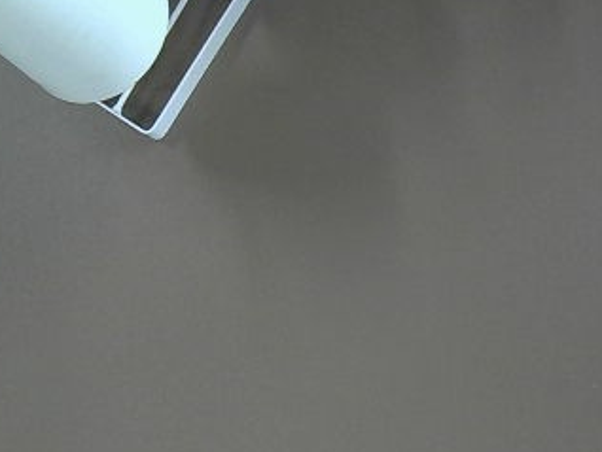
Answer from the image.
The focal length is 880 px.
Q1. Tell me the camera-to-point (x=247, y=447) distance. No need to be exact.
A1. approximately 45 cm

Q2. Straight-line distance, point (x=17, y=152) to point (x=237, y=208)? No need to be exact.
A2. approximately 14 cm

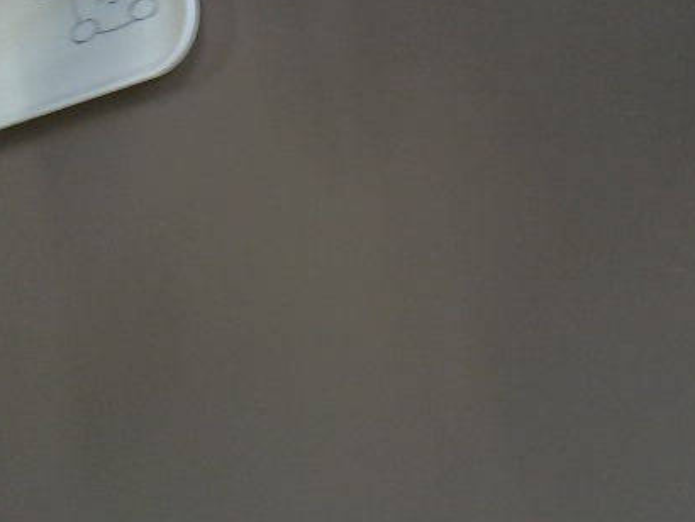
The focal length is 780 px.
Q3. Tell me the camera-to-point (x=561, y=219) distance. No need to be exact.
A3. approximately 36 cm

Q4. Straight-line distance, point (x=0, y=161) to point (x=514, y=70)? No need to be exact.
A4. approximately 33 cm

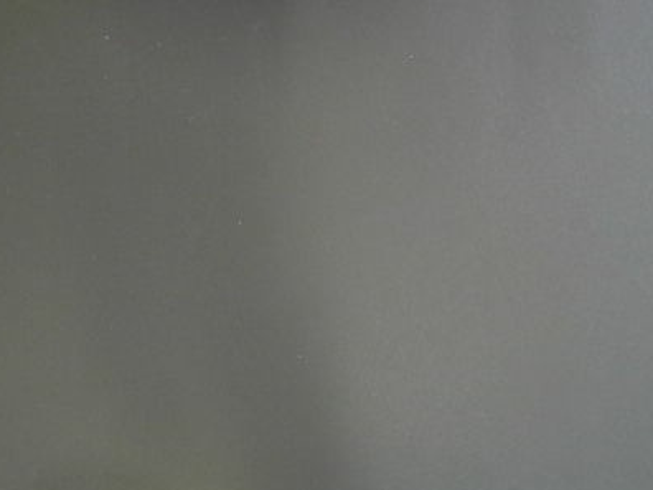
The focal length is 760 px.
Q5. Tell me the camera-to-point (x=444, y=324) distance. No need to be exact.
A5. approximately 34 cm

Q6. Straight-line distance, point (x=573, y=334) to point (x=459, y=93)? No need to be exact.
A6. approximately 12 cm

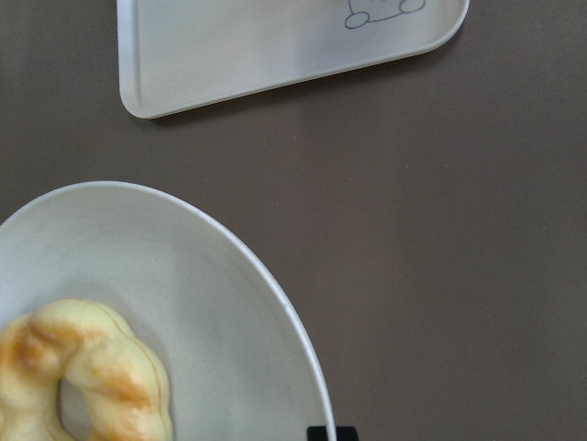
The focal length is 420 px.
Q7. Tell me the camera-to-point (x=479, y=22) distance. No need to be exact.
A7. approximately 29 cm

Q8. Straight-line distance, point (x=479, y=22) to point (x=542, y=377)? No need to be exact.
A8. approximately 24 cm

